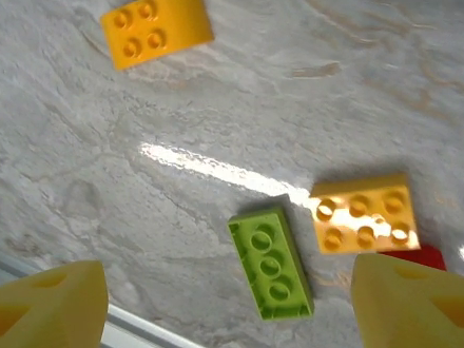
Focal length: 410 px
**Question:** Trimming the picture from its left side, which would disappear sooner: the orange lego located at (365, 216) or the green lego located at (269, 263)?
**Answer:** the green lego

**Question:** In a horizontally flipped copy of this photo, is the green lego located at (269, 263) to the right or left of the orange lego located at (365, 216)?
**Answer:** right

